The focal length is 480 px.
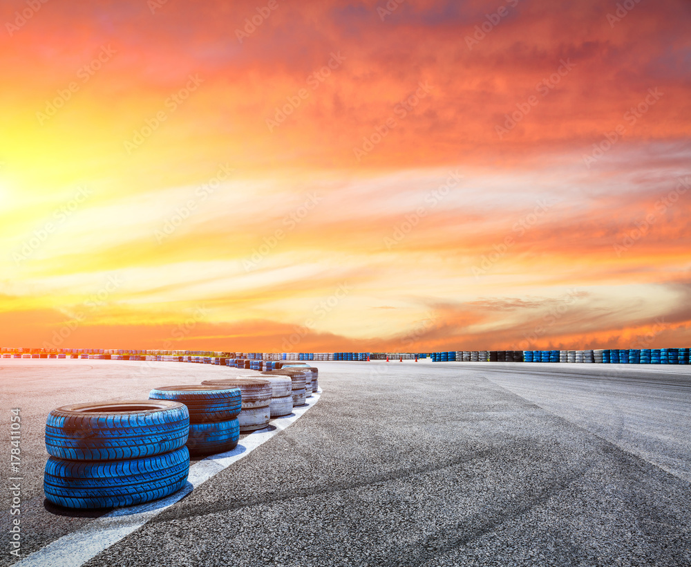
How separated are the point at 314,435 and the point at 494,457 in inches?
120

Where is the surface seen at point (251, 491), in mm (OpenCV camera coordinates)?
(-990, 2196, 5102)

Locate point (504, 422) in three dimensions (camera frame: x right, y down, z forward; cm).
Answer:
(325, 283, 984)

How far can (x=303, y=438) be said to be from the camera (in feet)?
26.3

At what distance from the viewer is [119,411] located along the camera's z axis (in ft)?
19.1

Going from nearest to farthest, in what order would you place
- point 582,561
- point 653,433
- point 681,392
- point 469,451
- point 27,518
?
point 582,561 < point 27,518 < point 469,451 < point 653,433 < point 681,392

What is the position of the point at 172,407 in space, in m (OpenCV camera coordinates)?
(-1.94, 1.39, 5.41)

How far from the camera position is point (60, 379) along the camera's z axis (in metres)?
22.8

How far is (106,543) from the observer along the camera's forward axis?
3832 millimetres

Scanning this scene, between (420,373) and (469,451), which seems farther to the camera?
(420,373)

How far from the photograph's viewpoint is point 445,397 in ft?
47.6

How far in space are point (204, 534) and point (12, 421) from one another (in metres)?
8.78

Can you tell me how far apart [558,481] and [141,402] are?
16.8ft

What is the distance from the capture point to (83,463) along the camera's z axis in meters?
4.66

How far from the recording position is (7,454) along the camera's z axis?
279 inches

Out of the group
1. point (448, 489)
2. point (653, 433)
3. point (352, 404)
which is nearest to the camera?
point (448, 489)

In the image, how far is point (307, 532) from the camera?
401 centimetres

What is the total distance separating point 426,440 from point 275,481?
322 centimetres

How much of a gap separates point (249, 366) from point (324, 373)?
8.84m

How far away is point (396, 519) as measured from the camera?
170 inches

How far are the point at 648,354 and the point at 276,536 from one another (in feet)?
161

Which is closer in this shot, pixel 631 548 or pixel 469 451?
pixel 631 548

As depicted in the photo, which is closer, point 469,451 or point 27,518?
point 27,518
